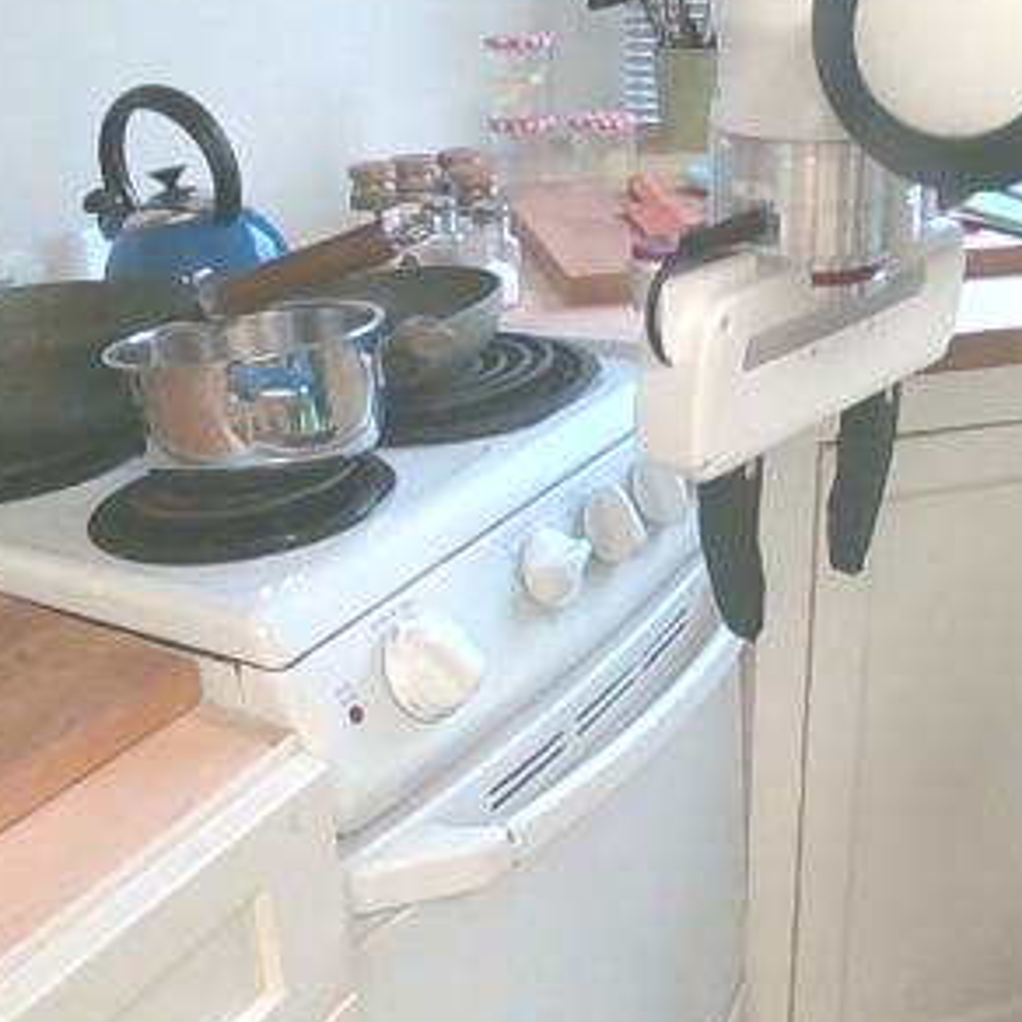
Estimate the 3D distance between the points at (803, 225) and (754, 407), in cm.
7.9
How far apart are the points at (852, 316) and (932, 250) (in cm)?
5.1
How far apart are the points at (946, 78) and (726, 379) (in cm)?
17.1
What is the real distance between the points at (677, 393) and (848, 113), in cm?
14.5
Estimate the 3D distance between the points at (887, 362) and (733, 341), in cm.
12.1
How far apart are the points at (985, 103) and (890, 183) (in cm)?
4.5
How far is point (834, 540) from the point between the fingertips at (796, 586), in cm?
4.1
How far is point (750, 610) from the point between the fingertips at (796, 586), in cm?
5.2
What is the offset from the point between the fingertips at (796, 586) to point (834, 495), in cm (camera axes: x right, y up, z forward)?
2.2, 4.5, 1.4
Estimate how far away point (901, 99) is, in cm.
44.1
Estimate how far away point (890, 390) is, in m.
0.676
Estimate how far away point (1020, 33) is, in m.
0.420
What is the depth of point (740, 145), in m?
0.570
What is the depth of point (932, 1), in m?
0.429
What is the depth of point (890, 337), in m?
0.649
